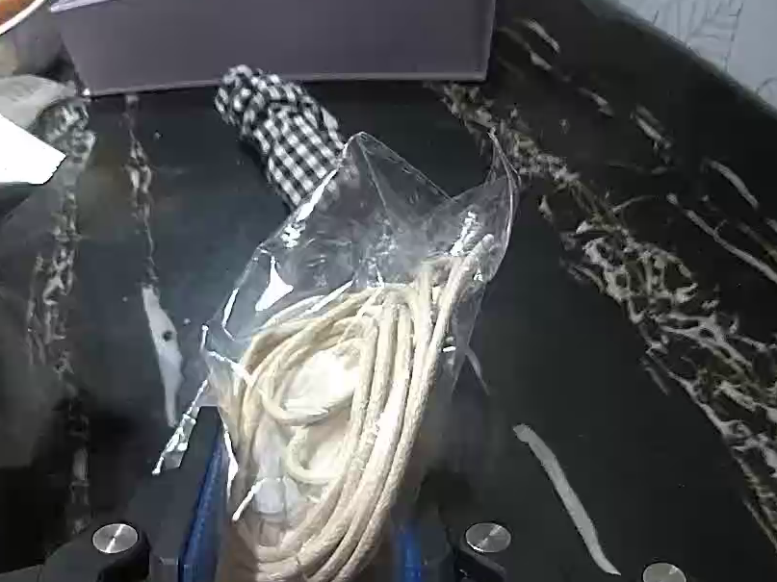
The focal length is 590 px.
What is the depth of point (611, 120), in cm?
20.5
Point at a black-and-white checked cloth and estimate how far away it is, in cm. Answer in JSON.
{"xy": [285, 131], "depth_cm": 20.3}
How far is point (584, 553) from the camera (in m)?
0.115
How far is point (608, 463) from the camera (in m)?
0.127
